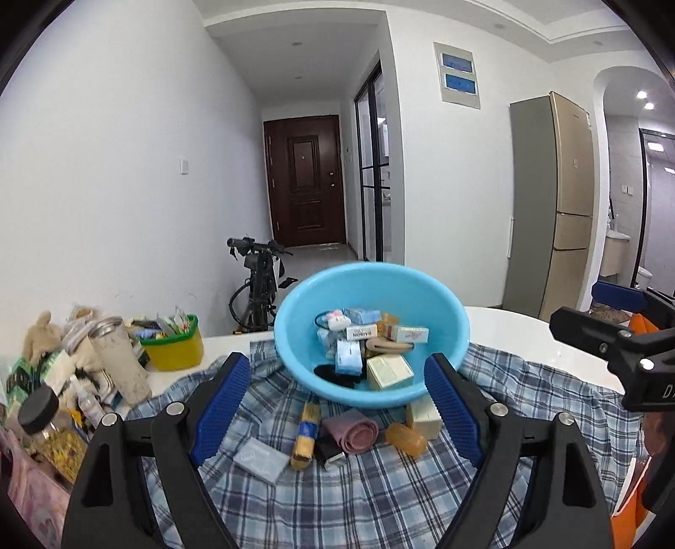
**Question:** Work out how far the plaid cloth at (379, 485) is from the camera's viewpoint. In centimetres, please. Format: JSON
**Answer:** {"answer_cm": 25.2}

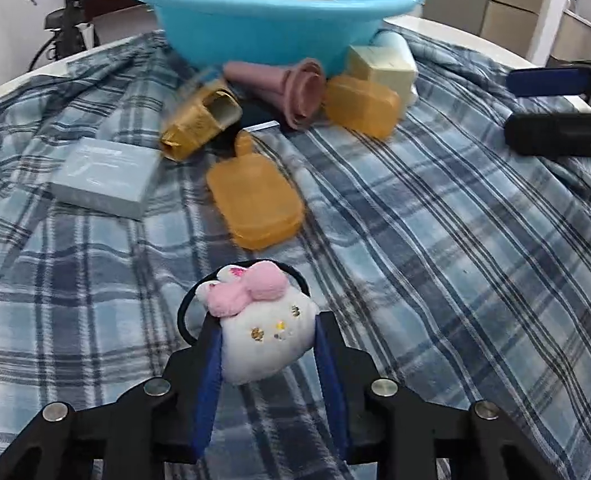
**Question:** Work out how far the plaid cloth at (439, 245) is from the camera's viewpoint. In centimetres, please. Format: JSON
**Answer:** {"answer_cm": 20.1}

